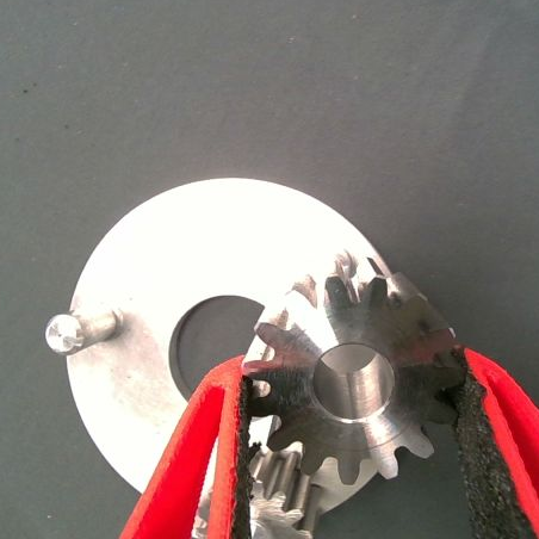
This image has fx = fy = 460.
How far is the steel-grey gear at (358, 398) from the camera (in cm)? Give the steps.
Actual size ~ 4.1 cm
Endpoints: (325, 280), (380, 473)
Apparent size = sqrt((380 - 325)**2 + (473 - 280)**2) = 201 px
Distance = focal length * actual size / apparent size = 460 * 4.1 / 201 = 9.4 cm
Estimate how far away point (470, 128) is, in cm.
16.3
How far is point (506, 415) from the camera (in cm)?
7.7
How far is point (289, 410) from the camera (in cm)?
8.7
